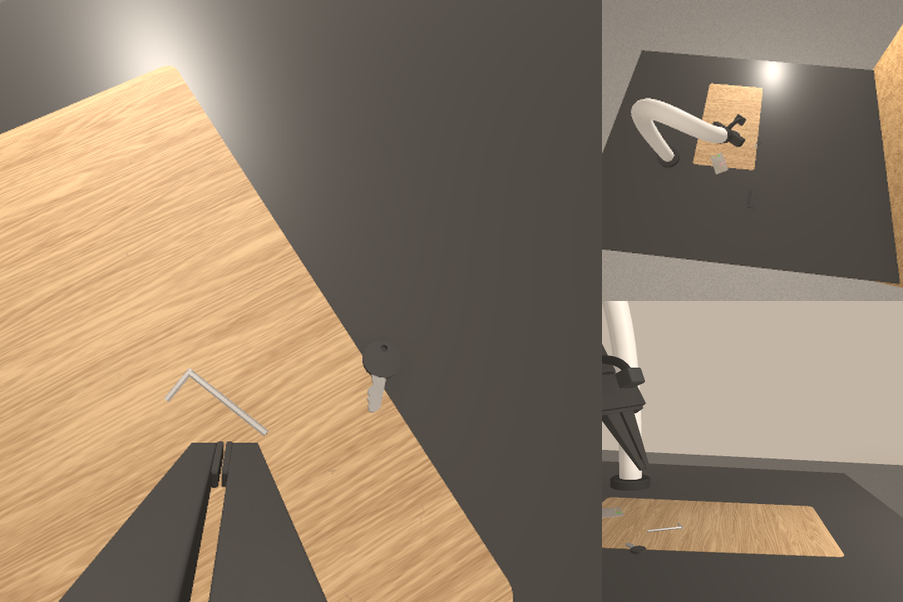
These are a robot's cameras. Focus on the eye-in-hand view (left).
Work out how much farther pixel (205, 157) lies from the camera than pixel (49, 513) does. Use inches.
3.6 in, approximately.
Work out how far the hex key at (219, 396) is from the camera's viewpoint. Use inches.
Roughly 8.8 in from the viewpoint.
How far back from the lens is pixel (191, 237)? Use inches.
Pixel (191, 237) sits about 10.5 in away.
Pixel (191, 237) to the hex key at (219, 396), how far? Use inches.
Looks like 4.4 in.
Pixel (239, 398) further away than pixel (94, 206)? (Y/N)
N
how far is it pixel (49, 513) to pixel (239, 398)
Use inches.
They're about 4.6 in apart.
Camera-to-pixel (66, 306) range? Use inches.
Depth: 9.7 in.
